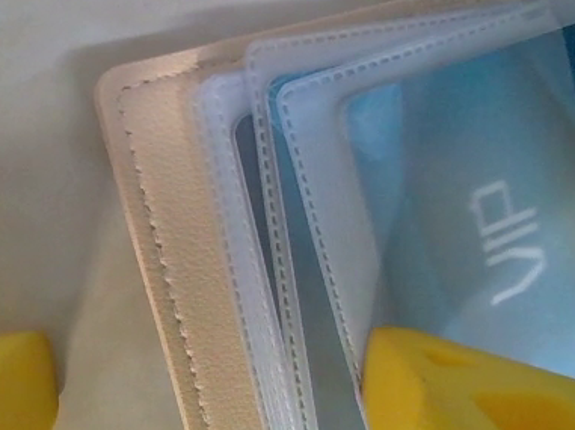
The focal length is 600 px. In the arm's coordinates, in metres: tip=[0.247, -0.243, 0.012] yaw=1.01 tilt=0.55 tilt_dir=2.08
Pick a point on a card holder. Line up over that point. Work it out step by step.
Card holder: at (165, 225)
Going straight down, the gripper lands at: (194, 344)
Error right in the image: about -0.006 m
Error up in the image: about 0.020 m
Image right, in the arm's axes = (cos(yaw), sin(yaw)) = (cos(1.01), sin(1.01)) = (0.532, 0.847)
Image up, in the arm's axes = (-sin(yaw), cos(yaw)) = (-0.847, 0.532)
Move = error right * image right + error up * image up = -0.006 * (0.532, 0.847) + 0.020 * (-0.847, 0.532) = (-0.020, 0.006) m
Target = tip + move = (0.247, -0.243) + (-0.020, 0.006) = (0.227, -0.237) m
Distance to move = sqrt((-0.020)^2 + 0.006^2) = 0.021 m
Lined up to begin with (within 0.02 m)? 0.021 >= 0.02, so no
